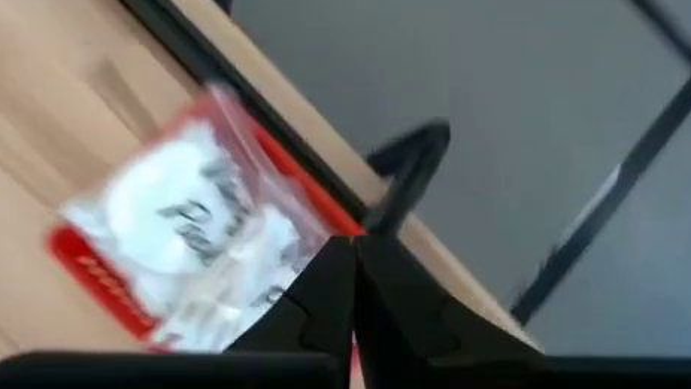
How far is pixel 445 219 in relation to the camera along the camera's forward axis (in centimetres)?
128.3

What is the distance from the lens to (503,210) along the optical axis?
1.330 metres

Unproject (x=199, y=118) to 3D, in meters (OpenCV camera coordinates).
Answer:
(-0.075, -0.039, 0.241)

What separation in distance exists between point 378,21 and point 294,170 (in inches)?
43.01

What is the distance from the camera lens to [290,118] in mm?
313

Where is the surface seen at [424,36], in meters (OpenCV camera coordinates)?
(0.207, -0.420, 1.282)

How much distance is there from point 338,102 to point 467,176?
0.398 metres

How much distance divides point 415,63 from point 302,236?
1.108 metres

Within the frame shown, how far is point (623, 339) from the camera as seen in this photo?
1.401m

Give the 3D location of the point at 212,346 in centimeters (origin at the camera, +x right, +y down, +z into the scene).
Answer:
(-6.4, 7.3, 23.0)

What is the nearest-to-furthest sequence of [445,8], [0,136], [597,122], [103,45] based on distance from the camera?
[0,136] < [103,45] < [445,8] < [597,122]

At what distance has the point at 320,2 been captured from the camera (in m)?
1.201

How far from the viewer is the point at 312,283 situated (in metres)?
0.079

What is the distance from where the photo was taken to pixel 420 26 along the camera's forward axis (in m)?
1.279

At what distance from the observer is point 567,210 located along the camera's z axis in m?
1.385

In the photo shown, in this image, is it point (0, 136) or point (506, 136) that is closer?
point (0, 136)

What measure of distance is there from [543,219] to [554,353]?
0.353m

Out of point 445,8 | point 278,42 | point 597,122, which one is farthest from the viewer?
point 597,122

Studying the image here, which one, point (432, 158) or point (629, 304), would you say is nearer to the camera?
point (432, 158)

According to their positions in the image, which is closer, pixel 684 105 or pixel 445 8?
pixel 445 8

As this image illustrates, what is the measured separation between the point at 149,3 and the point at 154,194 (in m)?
0.137

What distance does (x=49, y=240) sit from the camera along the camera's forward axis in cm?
21.5

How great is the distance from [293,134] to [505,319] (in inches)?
7.63
